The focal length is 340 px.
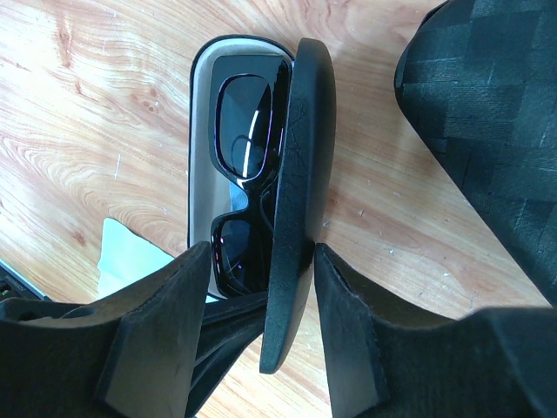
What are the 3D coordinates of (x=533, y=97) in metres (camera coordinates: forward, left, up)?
(0.109, -0.084, 0.036)

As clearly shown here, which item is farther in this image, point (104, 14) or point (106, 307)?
point (104, 14)

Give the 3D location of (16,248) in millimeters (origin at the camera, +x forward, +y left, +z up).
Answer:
(389, 302, -49)

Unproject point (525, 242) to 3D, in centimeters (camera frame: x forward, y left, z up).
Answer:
(12.7, -9.5, -1.4)

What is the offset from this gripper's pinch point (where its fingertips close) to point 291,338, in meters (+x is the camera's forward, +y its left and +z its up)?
(0.010, -0.014, -0.042)

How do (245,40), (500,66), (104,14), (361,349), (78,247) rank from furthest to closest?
1. (78,247)
2. (104,14)
3. (245,40)
4. (500,66)
5. (361,349)

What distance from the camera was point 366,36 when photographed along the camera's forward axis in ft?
0.526

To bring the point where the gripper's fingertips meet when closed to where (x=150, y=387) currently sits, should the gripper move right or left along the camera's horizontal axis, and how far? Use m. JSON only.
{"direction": "left", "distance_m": 0.023}

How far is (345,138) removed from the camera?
18.0 centimetres

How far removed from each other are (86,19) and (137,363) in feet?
0.840

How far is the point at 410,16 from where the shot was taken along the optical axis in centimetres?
15.0

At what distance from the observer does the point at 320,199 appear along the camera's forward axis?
139mm

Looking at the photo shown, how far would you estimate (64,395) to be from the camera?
5.2cm

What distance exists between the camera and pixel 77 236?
1.062 ft

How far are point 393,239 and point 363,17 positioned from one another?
0.113 metres

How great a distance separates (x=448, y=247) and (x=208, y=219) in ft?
0.454

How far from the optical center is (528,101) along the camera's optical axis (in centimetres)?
11.0

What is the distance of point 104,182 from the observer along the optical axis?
0.922ft

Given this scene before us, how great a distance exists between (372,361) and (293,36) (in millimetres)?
164

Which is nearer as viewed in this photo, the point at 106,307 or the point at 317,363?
the point at 106,307

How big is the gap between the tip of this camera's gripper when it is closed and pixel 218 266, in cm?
5.8

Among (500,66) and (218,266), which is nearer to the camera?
(500,66)

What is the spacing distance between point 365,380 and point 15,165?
39.6 centimetres

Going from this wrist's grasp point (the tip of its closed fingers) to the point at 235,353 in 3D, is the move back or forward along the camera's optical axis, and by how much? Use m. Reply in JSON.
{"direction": "forward", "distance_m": 0.031}

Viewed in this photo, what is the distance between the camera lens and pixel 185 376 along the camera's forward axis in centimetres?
10.9

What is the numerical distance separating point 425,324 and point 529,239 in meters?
0.091

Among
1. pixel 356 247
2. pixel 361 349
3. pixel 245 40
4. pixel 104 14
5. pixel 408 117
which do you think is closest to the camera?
pixel 361 349
